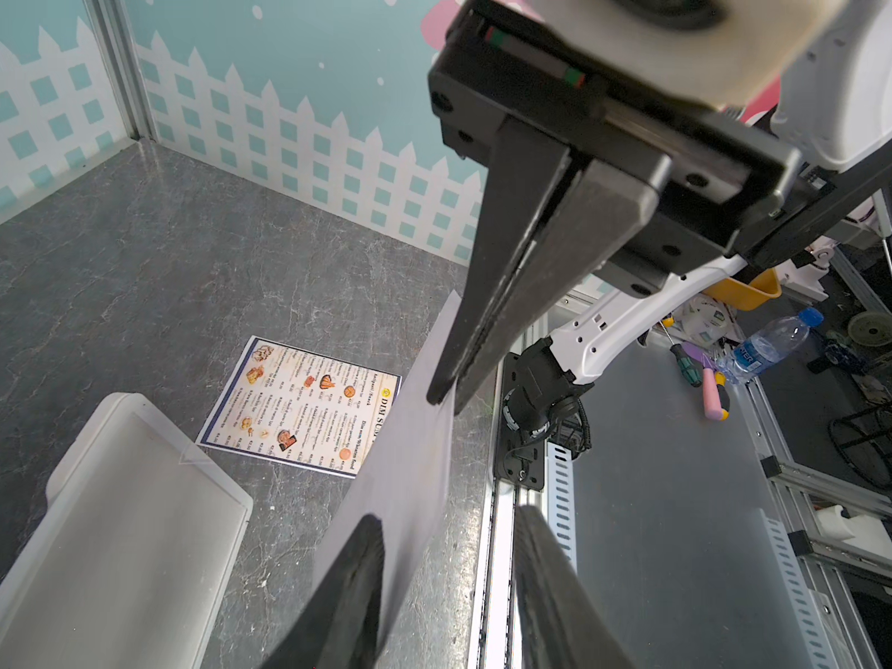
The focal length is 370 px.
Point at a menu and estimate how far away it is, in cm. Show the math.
Location: (301, 410)
Endpoints: (284, 462), (314, 353)
Apparent span = √((314 − 284)² + (462 − 353)²) = 113 px
Actual span ≈ 13.9 cm
Distance = focal length × actual span / apparent span = 370 × 13.9 / 113 = 45.5 cm
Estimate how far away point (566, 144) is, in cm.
10.5
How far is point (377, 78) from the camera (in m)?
0.572
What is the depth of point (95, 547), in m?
0.209
